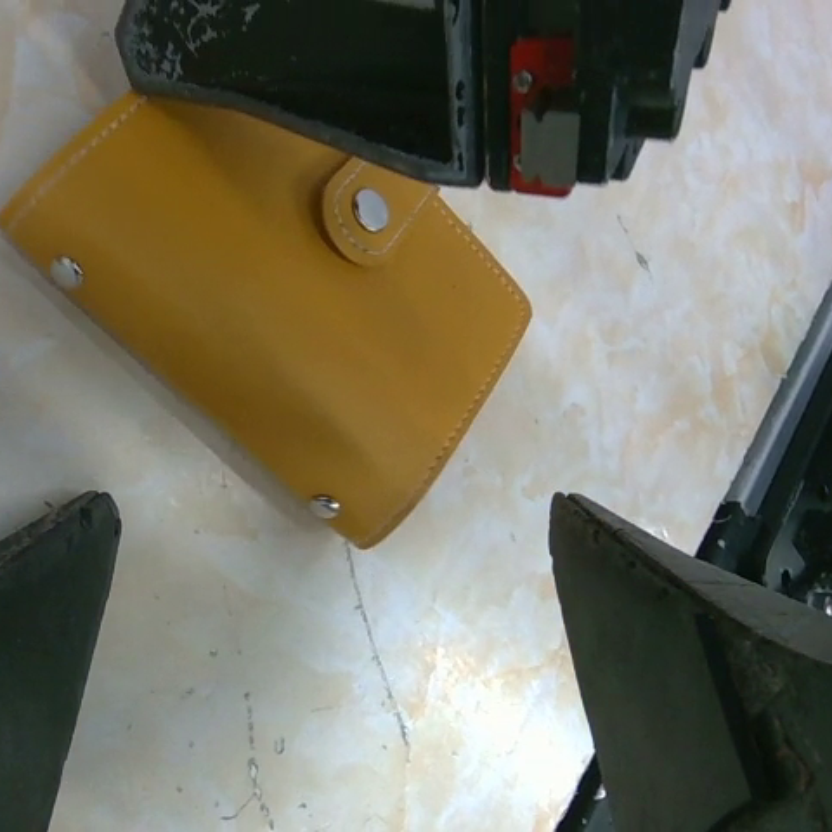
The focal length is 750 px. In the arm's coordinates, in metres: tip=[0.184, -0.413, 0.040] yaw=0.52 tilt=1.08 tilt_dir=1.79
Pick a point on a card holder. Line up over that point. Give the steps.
Card holder: at (283, 273)
Spot straight below the gripper: (269, 513)
Gap right in the picture: about -0.008 m
Gap up in the picture: about 0.051 m
Picture right, in the arm's axes = (cos(yaw), sin(yaw)) = (cos(0.52), sin(0.52)) = (0.868, 0.497)
Picture up, in the arm's axes = (-sin(yaw), cos(yaw)) = (-0.497, 0.868)
Move = gap right * picture right + gap up * picture up = -0.008 * (0.868, 0.497) + 0.051 * (-0.497, 0.868) = (-0.032, 0.040) m
New position = tip + move = (0.184, -0.413) + (-0.032, 0.040) = (0.152, -0.373) m
Distance to move = sqrt((-0.032)^2 + 0.040^2) = 0.051 m
Lined up to begin with (within 0.02 m)? 0.051 >= 0.02, so no
